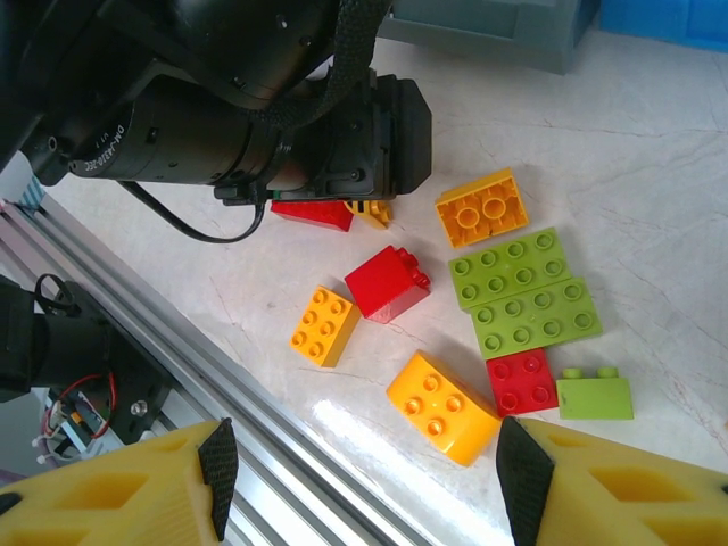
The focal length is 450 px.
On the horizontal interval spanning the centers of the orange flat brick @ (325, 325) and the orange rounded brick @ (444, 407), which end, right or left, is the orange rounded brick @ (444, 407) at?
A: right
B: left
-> A: right
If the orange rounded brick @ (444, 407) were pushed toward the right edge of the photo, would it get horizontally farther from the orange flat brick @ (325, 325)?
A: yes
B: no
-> A: yes
